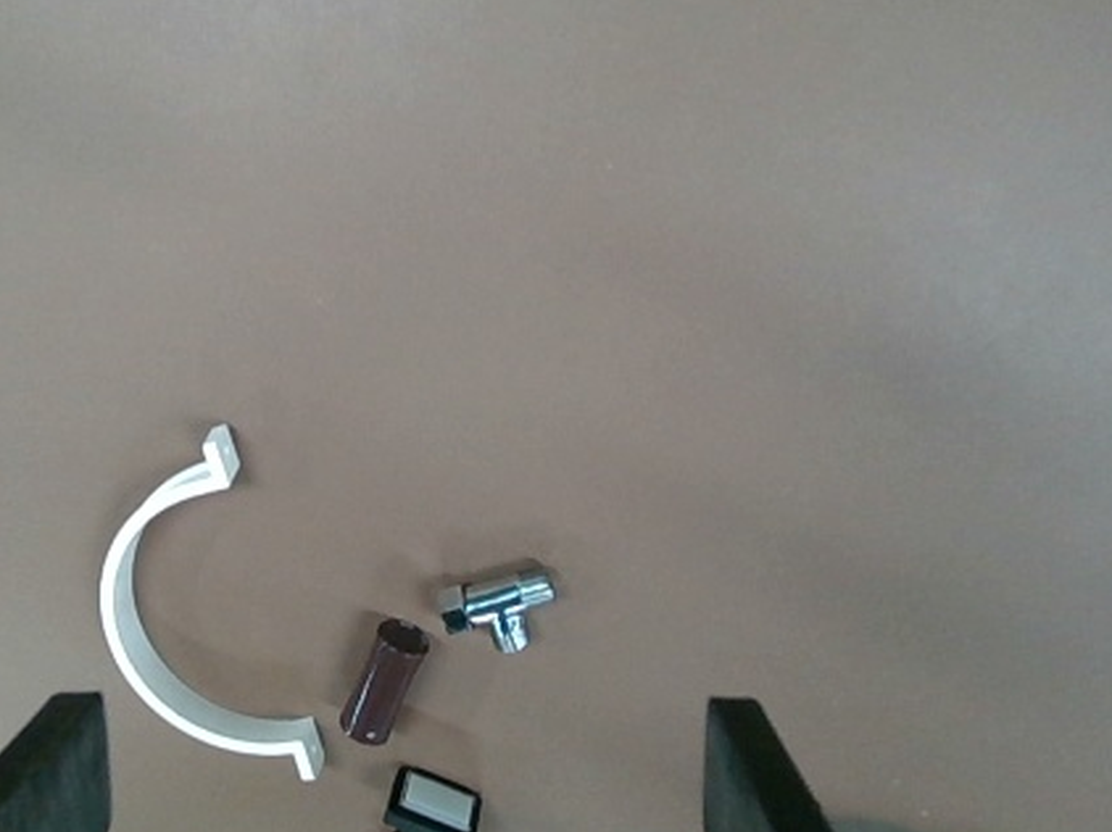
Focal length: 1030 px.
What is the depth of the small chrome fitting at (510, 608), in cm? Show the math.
Physical span: about 5.9 cm
Opposite edges: (447, 629), (554, 594)
Apparent span = sqrt((554 - 447)^2 + (629 - 594)^2) = 113 px
Distance from the camera = focal length * physical span / apparent span = 1030 * 5.9 / 113 = 53.8 cm
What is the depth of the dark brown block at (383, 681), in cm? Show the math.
Physical span: about 6.6 cm
Opposite edges: (358, 740), (409, 624)
Apparent span = sqrt((409 - 358)^2 + (740 - 624)^2) = 127 px
Distance from the camera = focal length * physical span / apparent span = 1030 * 6.6 / 127 = 53.5 cm
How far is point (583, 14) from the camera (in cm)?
46.3
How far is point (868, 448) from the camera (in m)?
0.504
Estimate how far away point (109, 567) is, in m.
0.530
